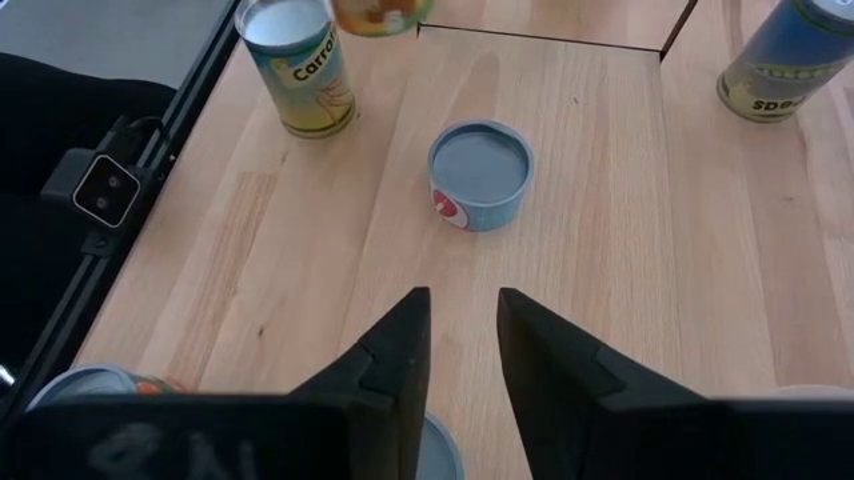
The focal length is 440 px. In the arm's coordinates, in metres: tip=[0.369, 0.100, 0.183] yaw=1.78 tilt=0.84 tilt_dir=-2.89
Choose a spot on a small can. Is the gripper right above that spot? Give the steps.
Small can: pixel (798, 51)
Going straight down, the gripper lands at: (455, 397)
Offset right in the image: about 0.259 m
Offset up in the image: about 0.237 m
Image right, in the arm's axes = (cos(yaw), sin(yaw)) = (cos(1.78), sin(1.78)) = (-0.208, 0.978)
Image up, in the arm's axes = (-sin(yaw), cos(yaw)) = (-0.978, -0.208)
Move = offset right * image right + offset up * image up = 0.259 * (-0.208, 0.978) + 0.237 * (-0.978, -0.208) = (-0.286, 0.204) m
Target = tip + move = (0.369, 0.100) + (-0.286, 0.204) = (0.083, 0.304) m
Distance to move = sqrt((-0.286)^2 + 0.204^2) = 0.351 m
Lined up (within 0.02 m)? 0.351 >= 0.02, so no
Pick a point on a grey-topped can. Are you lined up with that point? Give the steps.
Grey-topped can: pixel (482, 158)
Going straight down, the gripper lands at: (455, 397)
Offset right in the image: about 0.021 m
Offset up in the image: about 0.141 m
Image right, in the arm's axes = (cos(yaw), sin(yaw)) = (cos(1.78), sin(1.78)) = (-0.208, 0.978)
Image up, in the arm's axes = (-sin(yaw), cos(yaw)) = (-0.978, -0.208)
Move = offset right * image right + offset up * image up = 0.021 * (-0.208, 0.978) + 0.141 * (-0.978, -0.208) = (-0.142, -0.009) m
Target = tip + move = (0.369, 0.100) + (-0.142, -0.009) = (0.227, 0.091) m
Distance to move = sqrt((-0.142)^2 + (-0.009)^2) = 0.142 m
Lined up (within 0.02 m)? 0.142 >= 0.02, so no
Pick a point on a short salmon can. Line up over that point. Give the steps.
Short salmon can: pixel (94, 379)
Going straight down, the gripper lands at: (455, 397)
Offset right in the image: about -0.200 m
Offset up in the image: about 0.008 m
Image right, in the arm's axes = (cos(yaw), sin(yaw)) = (cos(1.78), sin(1.78)) = (-0.208, 0.978)
Image up, in the arm's axes = (-sin(yaw), cos(yaw)) = (-0.978, -0.208)
Move = offset right * image right + offset up * image up = -0.200 * (-0.208, 0.978) + 0.008 * (-0.978, -0.208) = (0.034, -0.197) m
Target = tip + move = (0.369, 0.100) + (0.034, -0.197) = (0.403, -0.097) m
Distance to move = sqrt(0.034^2 + (-0.197)^2) = 0.200 m
Already lined up (within 0.02 m)? 0.200 >= 0.02, so no
